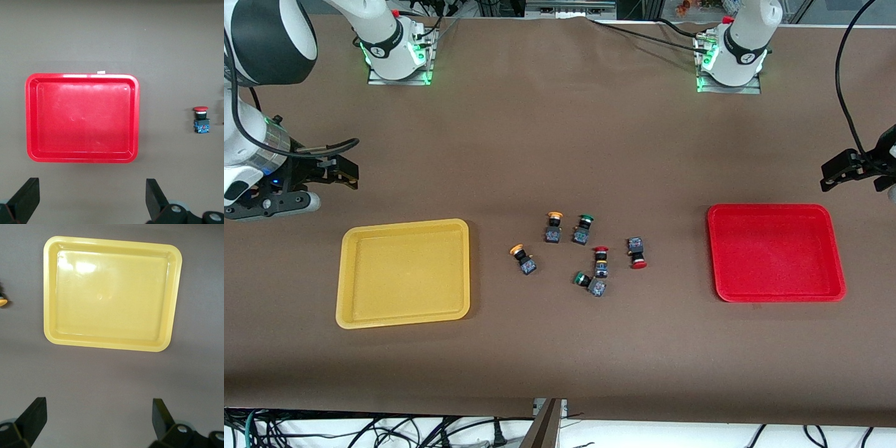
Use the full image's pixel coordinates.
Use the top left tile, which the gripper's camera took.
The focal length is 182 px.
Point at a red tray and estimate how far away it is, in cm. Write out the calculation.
Location: (82, 124)
Opposite edges: (26, 118), (138, 118)
Apparent size = 138 - 26 = 112 px
Real size ~ 32.9 cm
Depth = focal length * real size / apparent size = 182 * 32.9 / 112 = 53.5 cm
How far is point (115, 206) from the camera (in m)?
0.58
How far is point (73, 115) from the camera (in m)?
0.56
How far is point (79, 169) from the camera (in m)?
0.57
